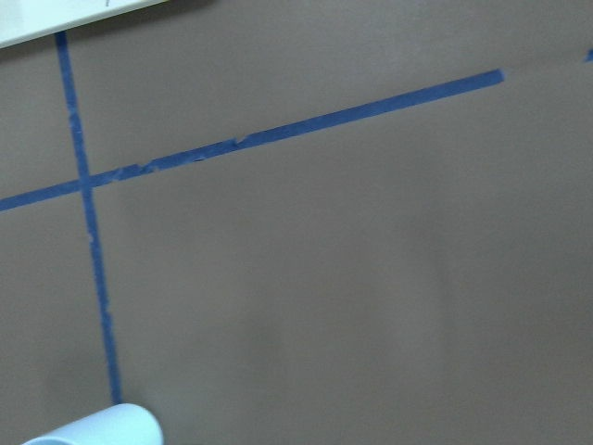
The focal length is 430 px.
how far apart point (371, 351) and point (375, 258)
Options: 0.067 meters | 0.102 meters

0.067 meters

How far off is point (80, 421) from whoever took this picture?
Options: 0.591 meters | 0.283 meters | 1.234 meters

0.283 meters

Camera-to-point (341, 222) range?
Options: 0.312 meters | 0.175 meters

0.312 meters

Is the separation between point (185, 230) and the camera under 0.16 meters?
Options: No | Yes

No

Tell me the distance between the camera and point (512, 282).
Options: 0.198 meters | 0.291 meters | 0.135 meters

0.291 meters

Say the depth of point (217, 167).
Options: 0.169 meters | 0.330 meters | 0.086 meters

0.330 meters

dist point (80, 421) to point (512, 282)?
Options: 0.304 meters | 0.647 meters

0.304 meters

